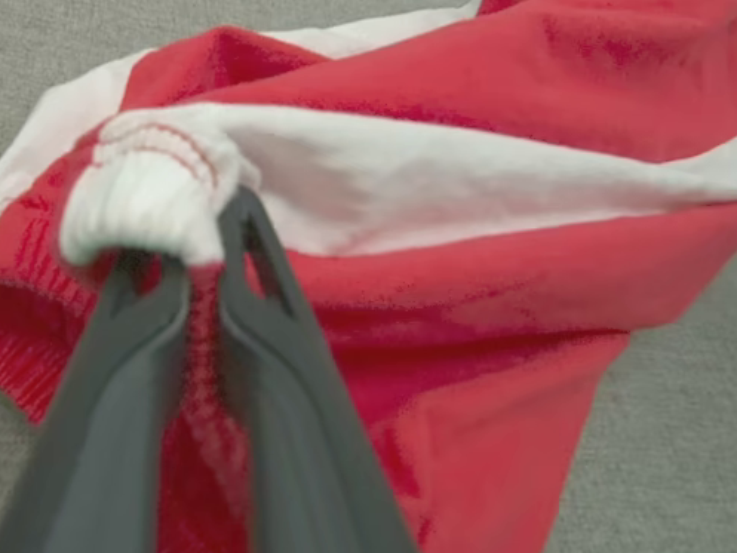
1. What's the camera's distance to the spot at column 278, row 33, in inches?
about 10.2 inches
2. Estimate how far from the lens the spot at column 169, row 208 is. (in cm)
about 8.5 centimeters
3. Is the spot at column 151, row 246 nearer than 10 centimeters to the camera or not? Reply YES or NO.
YES
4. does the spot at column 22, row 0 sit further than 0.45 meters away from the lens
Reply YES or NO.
NO
